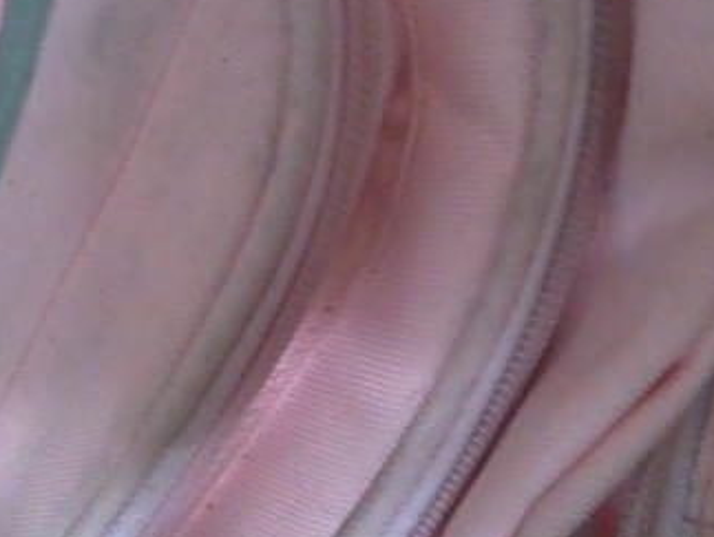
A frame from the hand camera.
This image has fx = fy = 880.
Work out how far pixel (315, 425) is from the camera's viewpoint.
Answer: 0.112 metres or so.
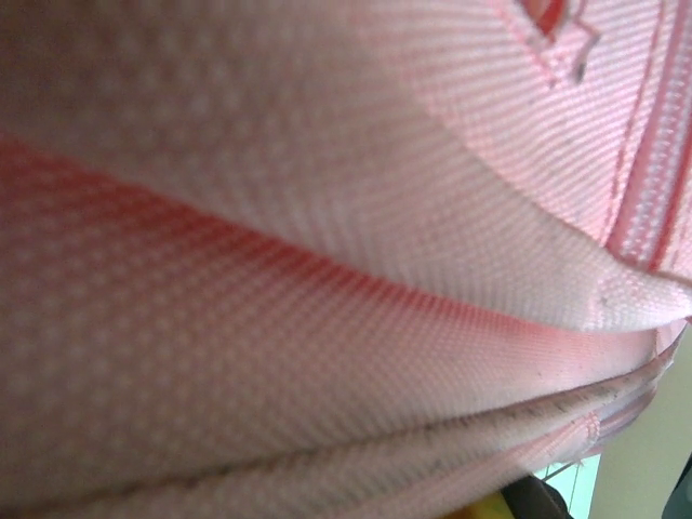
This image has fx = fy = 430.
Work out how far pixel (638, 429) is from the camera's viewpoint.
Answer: 0.518 metres or so.
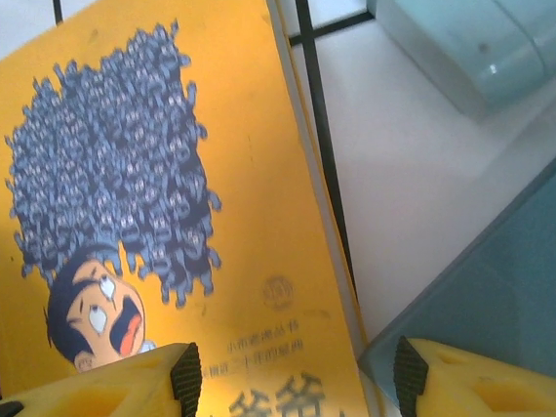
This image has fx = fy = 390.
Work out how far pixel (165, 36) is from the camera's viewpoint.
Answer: 0.119 metres or so.
